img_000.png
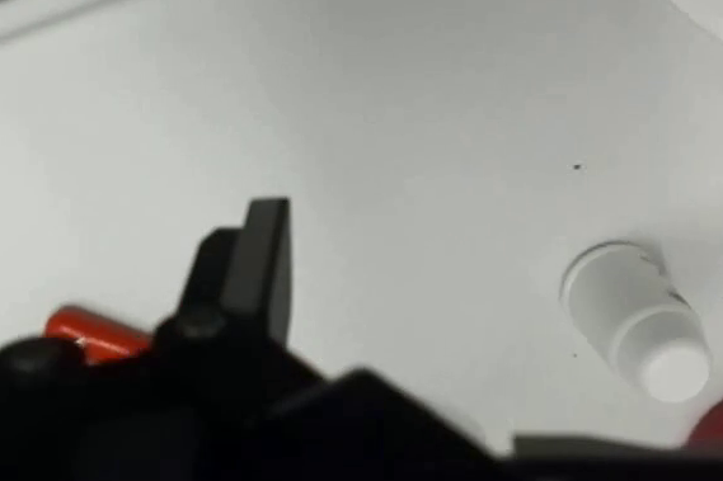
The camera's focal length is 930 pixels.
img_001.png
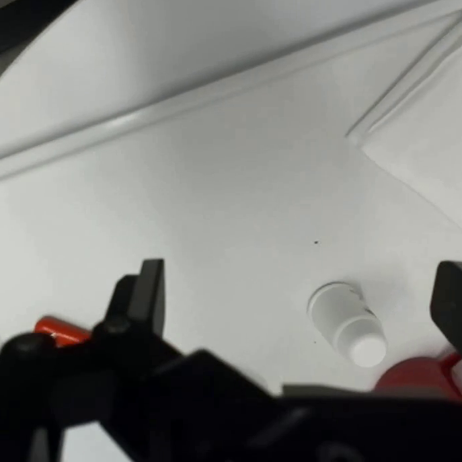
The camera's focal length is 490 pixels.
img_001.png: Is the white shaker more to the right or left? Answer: right
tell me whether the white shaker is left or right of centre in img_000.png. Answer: right
